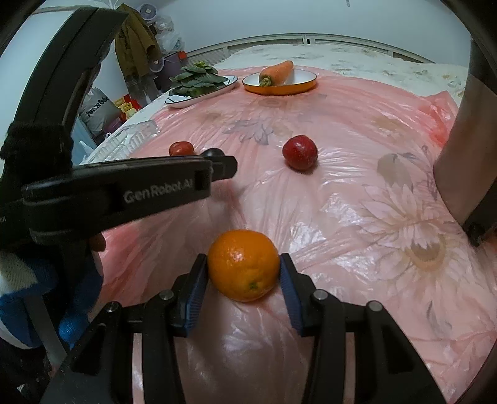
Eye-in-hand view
the orange, width
(in inches) Reply in plain English. The real-world width of the orange is close to 1.6 inches.
Please determine how far apart the dark fruit at (x=299, y=150) and the orange at (x=242, y=258) are. (in inches) Reply in plain English. The estimated distance from the orange at (x=242, y=258) to the dark fruit at (x=299, y=150) is 4.6 inches.
Could you estimate how far the dark fruit at (x=299, y=150) is from the camera? (in inches) Reply in plain English. The distance from the camera to the dark fruit at (x=299, y=150) is 6.6 inches.
